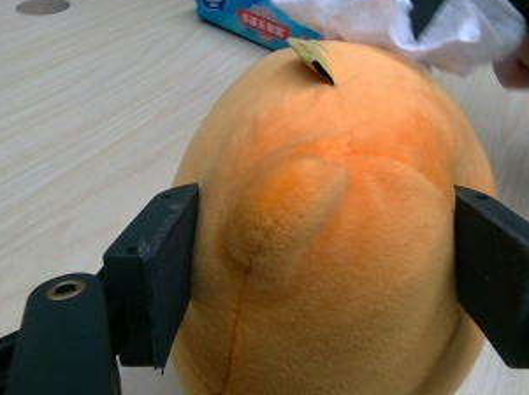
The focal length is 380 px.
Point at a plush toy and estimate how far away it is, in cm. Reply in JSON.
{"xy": [327, 164], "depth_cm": 7.1}
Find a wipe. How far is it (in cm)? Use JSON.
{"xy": [350, 6], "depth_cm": 12.3}
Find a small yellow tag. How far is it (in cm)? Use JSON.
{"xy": [311, 53], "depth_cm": 9.5}
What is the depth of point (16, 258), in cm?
17.9
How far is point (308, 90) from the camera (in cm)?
8.7
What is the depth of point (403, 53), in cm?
12.4
